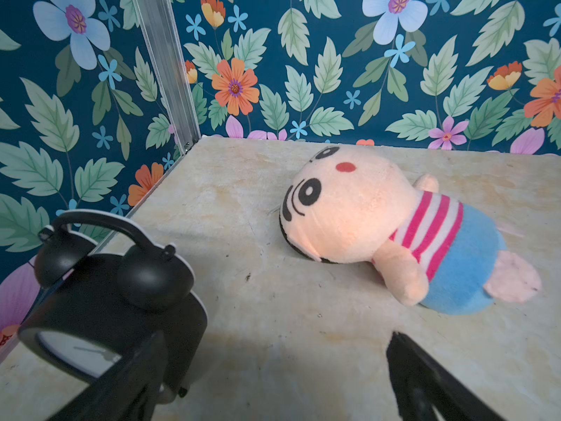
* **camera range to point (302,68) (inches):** 14
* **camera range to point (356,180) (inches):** 7
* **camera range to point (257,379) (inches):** 6
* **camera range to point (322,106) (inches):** 16
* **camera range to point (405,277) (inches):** 6
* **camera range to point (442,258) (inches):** 6
